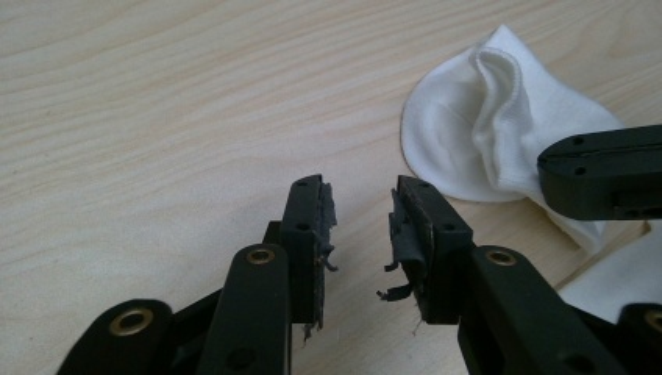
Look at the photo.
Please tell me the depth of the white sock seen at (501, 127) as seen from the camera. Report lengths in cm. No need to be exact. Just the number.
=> 12
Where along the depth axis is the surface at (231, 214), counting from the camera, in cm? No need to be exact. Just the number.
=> 13
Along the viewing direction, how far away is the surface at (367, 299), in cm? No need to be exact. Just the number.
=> 12
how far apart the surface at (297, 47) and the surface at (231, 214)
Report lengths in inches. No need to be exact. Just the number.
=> 4
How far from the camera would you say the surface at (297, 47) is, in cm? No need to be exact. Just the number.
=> 17
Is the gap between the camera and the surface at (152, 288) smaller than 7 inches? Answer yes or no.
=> Yes
